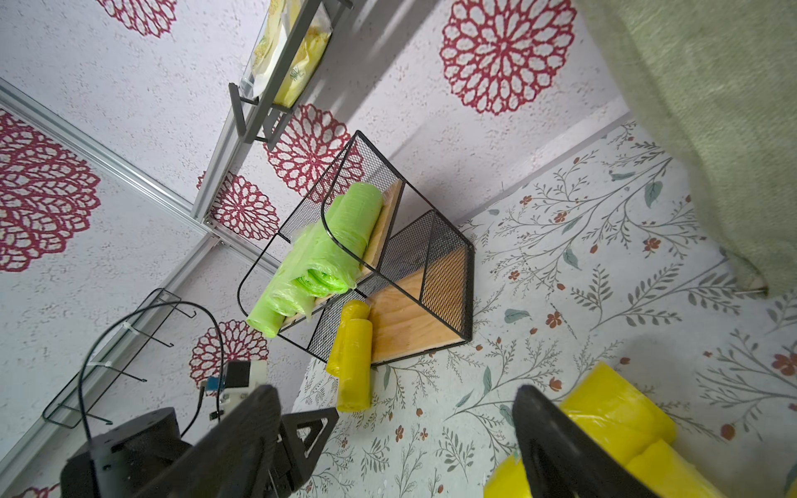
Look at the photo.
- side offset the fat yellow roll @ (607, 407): right by 139 millimeters
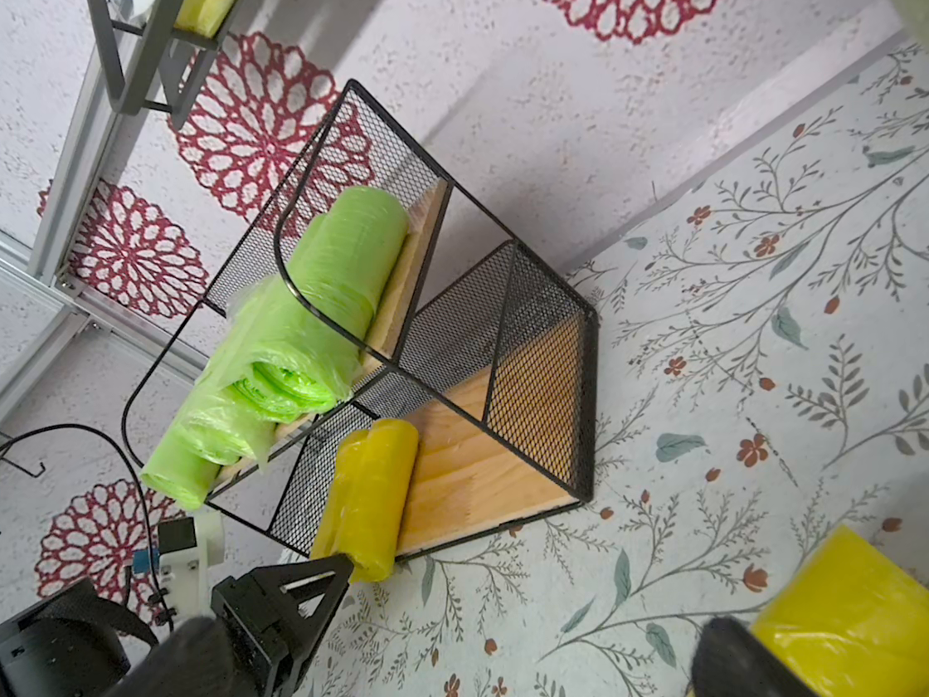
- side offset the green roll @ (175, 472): left by 226 millimeters
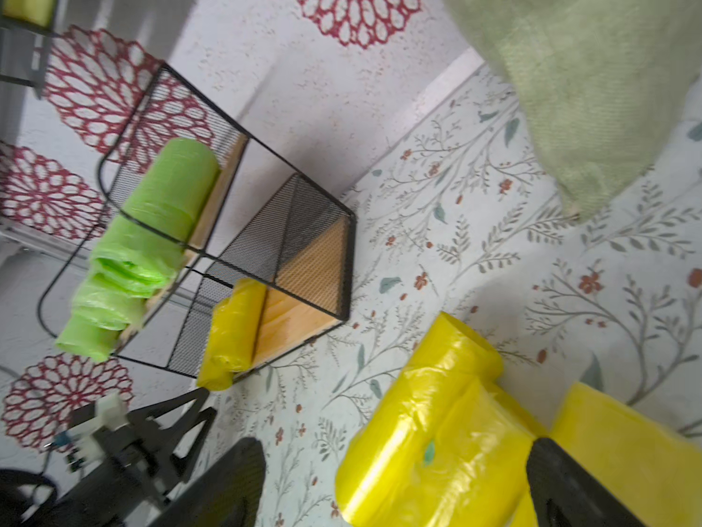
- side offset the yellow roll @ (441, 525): right by 21 millimeters
